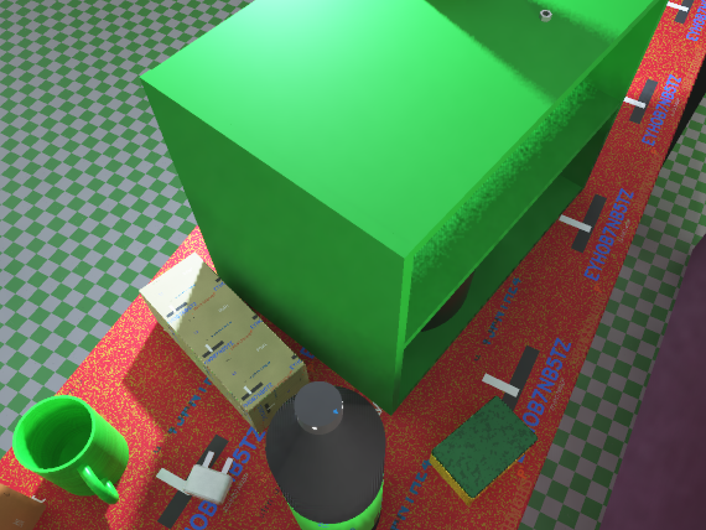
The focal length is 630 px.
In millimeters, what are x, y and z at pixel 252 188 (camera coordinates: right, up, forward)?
(-83, 63, 536)

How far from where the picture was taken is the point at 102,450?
627 millimetres

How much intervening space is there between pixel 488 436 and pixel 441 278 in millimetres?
183

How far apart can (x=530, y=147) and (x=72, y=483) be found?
23.14 inches

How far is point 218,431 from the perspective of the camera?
27.71 inches

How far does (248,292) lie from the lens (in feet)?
2.483

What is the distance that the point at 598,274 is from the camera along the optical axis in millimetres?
803

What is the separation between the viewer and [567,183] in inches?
34.25

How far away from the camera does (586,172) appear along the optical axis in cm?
84.3

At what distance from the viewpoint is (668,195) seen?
6.726 feet

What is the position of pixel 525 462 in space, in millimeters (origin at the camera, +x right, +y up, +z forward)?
(189, -217, 674)

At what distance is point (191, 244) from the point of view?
0.842 meters

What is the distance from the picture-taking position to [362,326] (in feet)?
1.897

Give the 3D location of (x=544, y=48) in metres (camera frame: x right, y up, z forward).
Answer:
(0.166, 0.187, 0.551)
